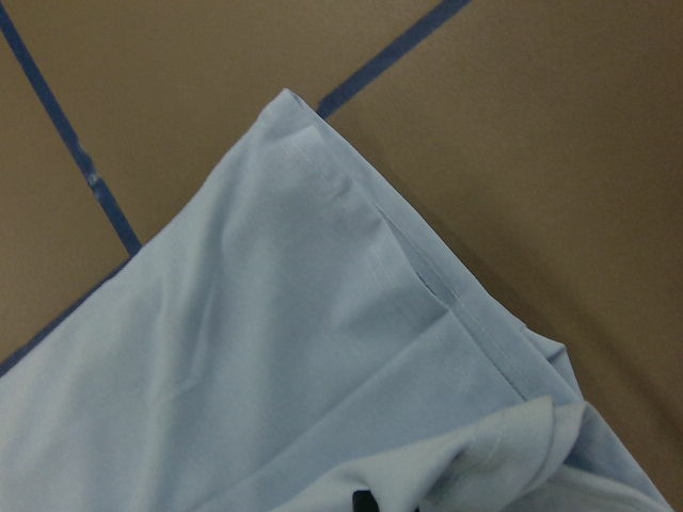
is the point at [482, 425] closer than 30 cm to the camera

Yes

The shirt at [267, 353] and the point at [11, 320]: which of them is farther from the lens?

point at [11, 320]

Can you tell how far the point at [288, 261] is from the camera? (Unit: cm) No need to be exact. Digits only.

26

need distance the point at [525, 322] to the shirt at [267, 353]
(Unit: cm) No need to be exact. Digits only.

13

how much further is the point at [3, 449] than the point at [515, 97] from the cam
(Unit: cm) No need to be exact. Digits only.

6

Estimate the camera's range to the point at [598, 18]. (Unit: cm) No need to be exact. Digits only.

23

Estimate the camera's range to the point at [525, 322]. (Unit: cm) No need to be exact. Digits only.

23

